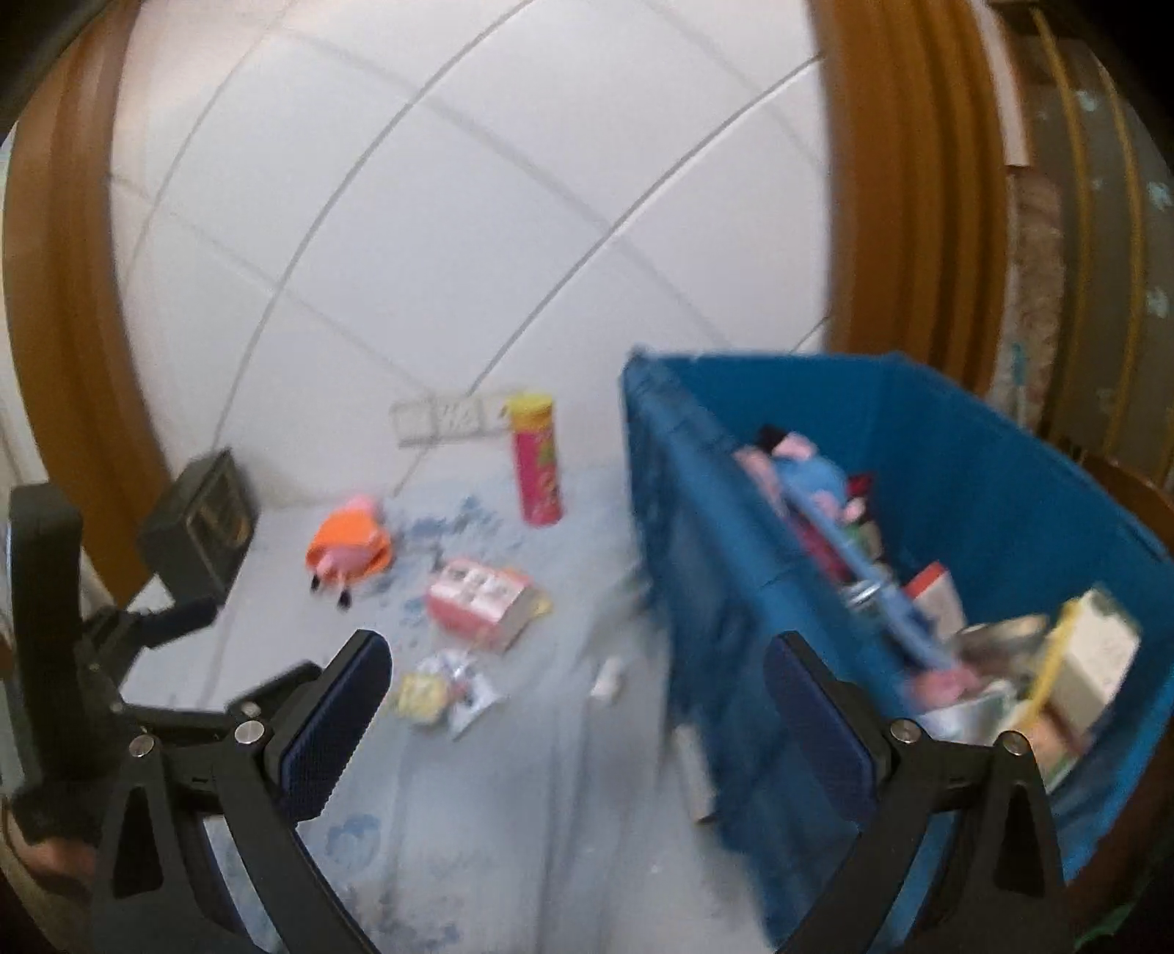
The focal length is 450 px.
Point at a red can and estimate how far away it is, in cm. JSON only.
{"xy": [532, 412], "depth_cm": 62.1}
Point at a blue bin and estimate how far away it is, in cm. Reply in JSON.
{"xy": [752, 584], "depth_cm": 19.9}
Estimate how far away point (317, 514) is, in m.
0.80
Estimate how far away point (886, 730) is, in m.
0.06
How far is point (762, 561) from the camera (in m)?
0.20
